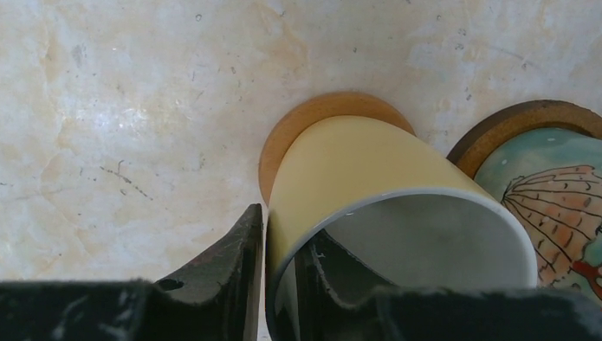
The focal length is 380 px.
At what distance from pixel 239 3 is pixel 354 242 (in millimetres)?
130

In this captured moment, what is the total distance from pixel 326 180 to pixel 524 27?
14.5 centimetres

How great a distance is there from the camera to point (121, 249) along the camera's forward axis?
0.219m

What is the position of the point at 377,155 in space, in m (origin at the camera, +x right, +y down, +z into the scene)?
(0.026, -0.005, 0.130)

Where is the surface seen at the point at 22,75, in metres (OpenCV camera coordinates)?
(-0.134, -0.045, 0.172)

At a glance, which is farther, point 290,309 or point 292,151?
point 292,151

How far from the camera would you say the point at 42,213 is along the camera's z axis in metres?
0.204

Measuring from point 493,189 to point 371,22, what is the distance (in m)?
0.106

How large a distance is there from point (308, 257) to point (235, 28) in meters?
0.123

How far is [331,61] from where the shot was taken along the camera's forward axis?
18.6cm

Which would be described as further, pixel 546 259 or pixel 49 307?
pixel 546 259

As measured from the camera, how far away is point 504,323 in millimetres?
33

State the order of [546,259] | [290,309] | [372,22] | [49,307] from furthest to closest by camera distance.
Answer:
[372,22] > [546,259] > [290,309] > [49,307]

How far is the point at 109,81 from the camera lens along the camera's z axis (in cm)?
17.8

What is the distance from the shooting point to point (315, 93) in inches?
7.58

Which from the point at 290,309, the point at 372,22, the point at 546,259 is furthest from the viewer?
the point at 372,22

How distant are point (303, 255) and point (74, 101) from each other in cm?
15.0

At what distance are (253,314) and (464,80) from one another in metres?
0.159

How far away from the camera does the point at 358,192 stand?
0.110 metres

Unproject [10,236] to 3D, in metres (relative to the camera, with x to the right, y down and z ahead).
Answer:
(-0.166, 0.038, 0.208)

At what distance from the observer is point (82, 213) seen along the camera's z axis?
20.7 cm

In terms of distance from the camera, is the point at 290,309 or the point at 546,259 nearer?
the point at 290,309

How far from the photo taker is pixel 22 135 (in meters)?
0.184
